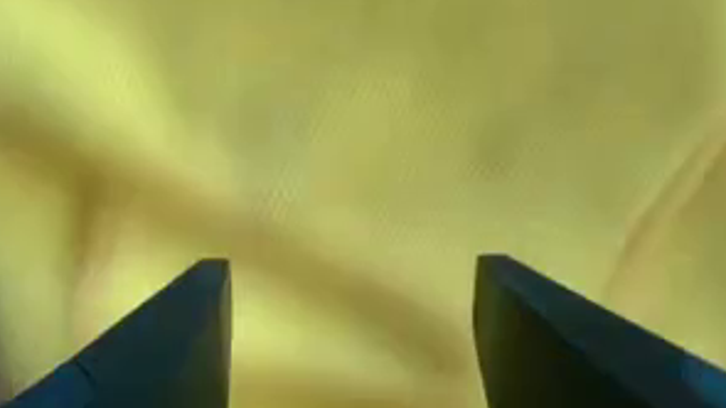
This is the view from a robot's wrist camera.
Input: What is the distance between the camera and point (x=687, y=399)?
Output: Maybe 0.071 m.
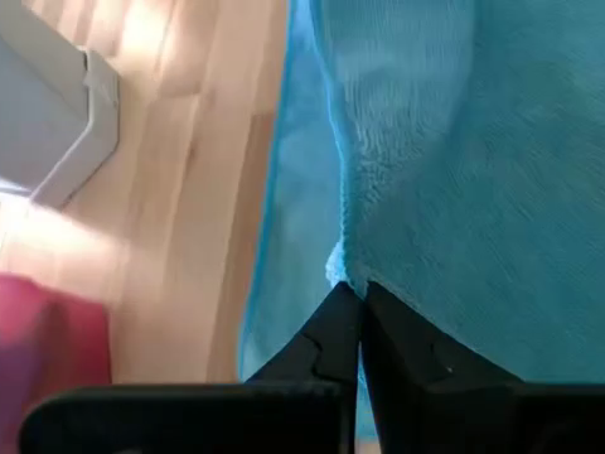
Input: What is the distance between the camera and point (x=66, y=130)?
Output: Maybe 0.272 m.
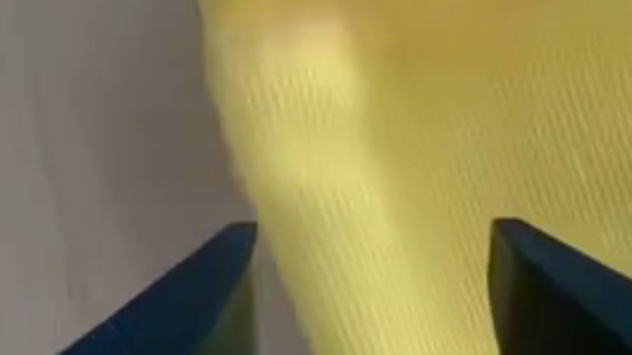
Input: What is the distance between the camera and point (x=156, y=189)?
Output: Maybe 0.196 m.
